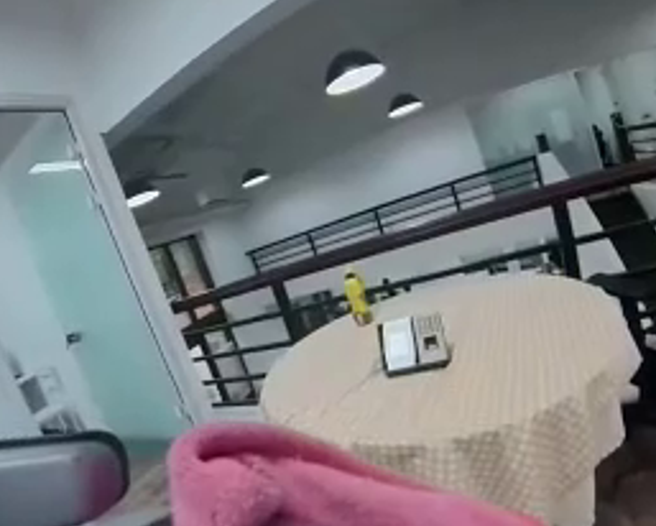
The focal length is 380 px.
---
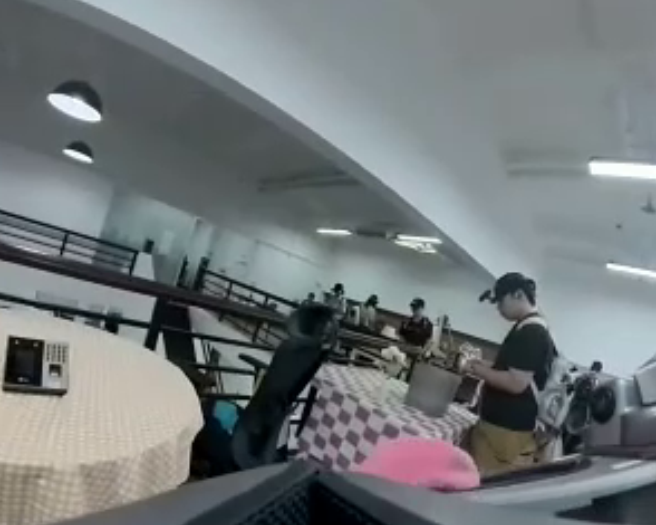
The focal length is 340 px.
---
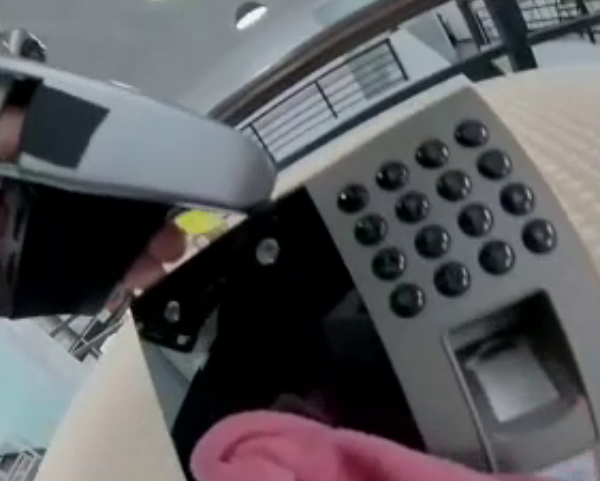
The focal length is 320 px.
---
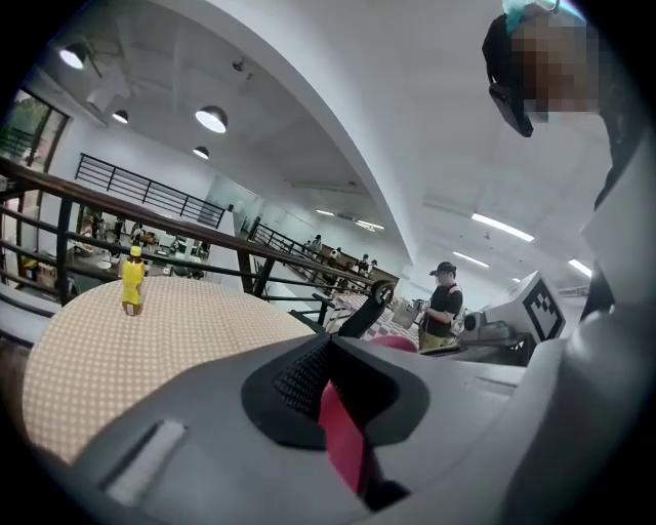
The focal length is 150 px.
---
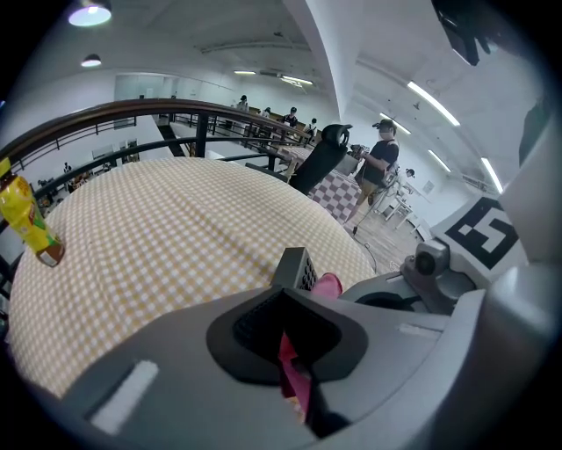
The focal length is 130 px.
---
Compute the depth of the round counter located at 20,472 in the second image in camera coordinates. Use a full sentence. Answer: The round counter located at 20,472 in the second image appears at a camera distance of 0.40 m.
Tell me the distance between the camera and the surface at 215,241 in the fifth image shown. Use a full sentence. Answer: The surface at 215,241 in the fifth image shown sits 0.26 m from the camera.
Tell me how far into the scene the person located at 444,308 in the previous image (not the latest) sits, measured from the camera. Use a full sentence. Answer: Seen from the camera, the person located at 444,308 in the previous image (not the latest) lies at a depth of 1.56 m.
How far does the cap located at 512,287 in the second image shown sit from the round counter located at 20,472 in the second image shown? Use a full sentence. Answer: The 3D distance between the round counter located at 20,472 in the second image shown and the cap located at 512,287 in the second image shown comes to 2.23 m.
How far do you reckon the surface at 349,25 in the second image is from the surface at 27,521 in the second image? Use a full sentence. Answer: In the real scene, the surface at 349,25 in the second image and the surface at 27,521 in the second image are separated by 3.14 m, point to point.
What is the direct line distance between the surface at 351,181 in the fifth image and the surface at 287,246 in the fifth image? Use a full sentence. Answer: The real-world distance between the surface at 351,181 in the fifth image and the surface at 287,246 in the fifth image is approximately 1.48 m.
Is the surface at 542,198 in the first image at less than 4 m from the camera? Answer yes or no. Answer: yes
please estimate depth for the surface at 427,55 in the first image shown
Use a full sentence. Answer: Looking through the camera, the surface at 427,55 in the first image shown is about 6.59 m away.
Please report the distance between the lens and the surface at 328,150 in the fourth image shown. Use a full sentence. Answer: The z-distance from the camera to the surface at 328,150 in the fourth image shown is 3.78 m.
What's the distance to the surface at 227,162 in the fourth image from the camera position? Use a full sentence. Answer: The estimated depth of the surface at 227,162 in the fourth image from the camera is 4.67 m.
